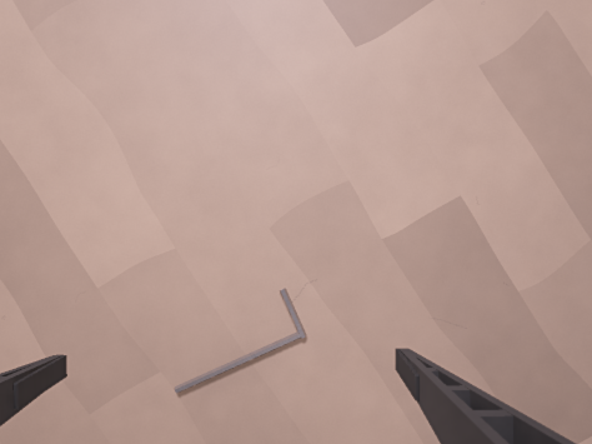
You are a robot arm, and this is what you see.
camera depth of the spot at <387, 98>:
22.1 centimeters
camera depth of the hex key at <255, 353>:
22.0 centimeters
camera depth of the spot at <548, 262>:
22.1 centimeters
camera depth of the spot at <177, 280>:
22.4 centimeters
